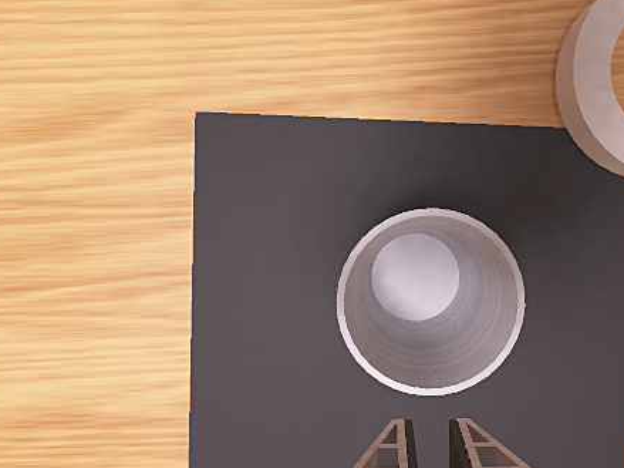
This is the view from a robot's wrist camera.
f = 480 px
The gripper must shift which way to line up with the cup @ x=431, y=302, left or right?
Right.
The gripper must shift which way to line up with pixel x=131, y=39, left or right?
Left.
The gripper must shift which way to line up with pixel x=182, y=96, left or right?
Left.
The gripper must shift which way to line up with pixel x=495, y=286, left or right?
Right.
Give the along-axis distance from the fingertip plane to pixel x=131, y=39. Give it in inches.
6.7 inches.
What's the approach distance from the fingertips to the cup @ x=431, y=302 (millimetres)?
163 millimetres.
